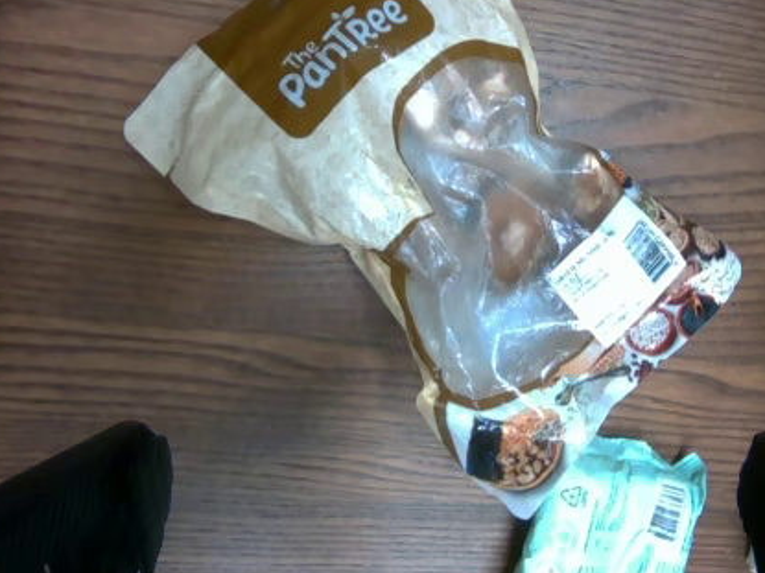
[request] Suppose the picture were reflected as in a mirror. Where would the mint-green pack sit relative to the gripper, right or left?
[reply] left
[request] Suppose the picture is rotated 270 degrees clockwise. Is the mint-green pack then in the bottom or top half?
[reply] top
